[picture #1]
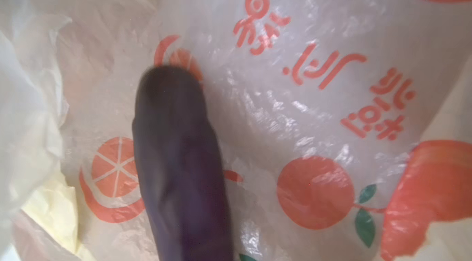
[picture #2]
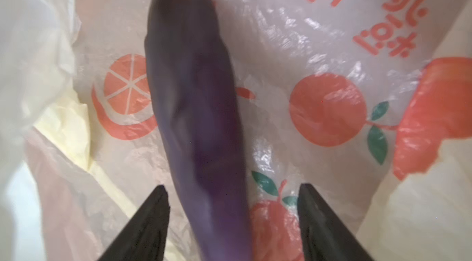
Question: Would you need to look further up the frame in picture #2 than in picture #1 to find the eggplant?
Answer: yes

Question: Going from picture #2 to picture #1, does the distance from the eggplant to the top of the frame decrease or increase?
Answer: increase

